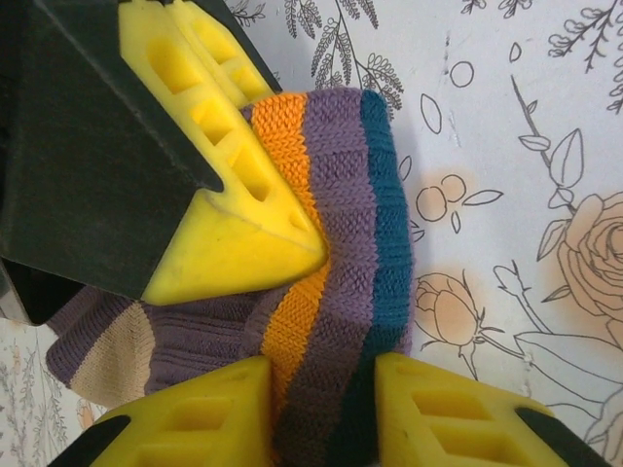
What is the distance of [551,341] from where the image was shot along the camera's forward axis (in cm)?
8.0

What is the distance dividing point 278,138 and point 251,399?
5.2 cm

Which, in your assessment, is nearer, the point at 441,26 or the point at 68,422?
the point at 441,26

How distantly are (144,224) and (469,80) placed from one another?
0.08 metres

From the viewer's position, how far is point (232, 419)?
6.3 cm

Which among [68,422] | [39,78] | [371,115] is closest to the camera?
[39,78]

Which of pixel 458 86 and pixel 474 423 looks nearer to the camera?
pixel 474 423

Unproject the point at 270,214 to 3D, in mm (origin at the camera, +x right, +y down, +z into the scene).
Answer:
(-9, -4, 74)

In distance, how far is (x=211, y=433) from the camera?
5.9 cm

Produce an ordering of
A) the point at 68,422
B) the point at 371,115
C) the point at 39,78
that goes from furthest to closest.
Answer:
the point at 68,422, the point at 371,115, the point at 39,78

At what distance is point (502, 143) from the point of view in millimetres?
86

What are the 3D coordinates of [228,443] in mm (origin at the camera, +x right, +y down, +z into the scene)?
(-13, 32, 57)

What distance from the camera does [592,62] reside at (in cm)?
7.7

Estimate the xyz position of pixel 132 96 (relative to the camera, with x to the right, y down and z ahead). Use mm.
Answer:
(-27, -20, 56)

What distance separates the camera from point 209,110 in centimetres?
7.4

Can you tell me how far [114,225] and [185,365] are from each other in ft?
0.21

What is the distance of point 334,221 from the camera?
0.08 metres

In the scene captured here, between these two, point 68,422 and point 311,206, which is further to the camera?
point 68,422

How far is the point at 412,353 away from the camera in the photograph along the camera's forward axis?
0.319 ft

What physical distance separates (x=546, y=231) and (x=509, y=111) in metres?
0.03

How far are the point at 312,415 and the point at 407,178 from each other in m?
0.06

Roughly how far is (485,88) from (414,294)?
0.05 m

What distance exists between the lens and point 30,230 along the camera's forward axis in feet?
0.24
